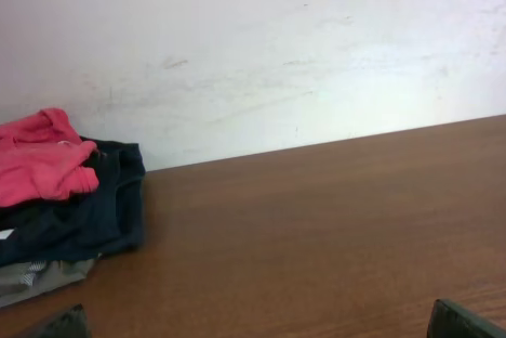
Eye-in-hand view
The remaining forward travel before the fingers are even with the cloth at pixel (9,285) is 20 cm.
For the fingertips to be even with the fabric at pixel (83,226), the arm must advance 25 cm.
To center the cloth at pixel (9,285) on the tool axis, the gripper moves 25 cm to the left and 16 cm down.
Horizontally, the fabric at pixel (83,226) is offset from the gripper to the left.
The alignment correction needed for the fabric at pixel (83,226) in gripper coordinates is 19 cm to the left and 12 cm down.
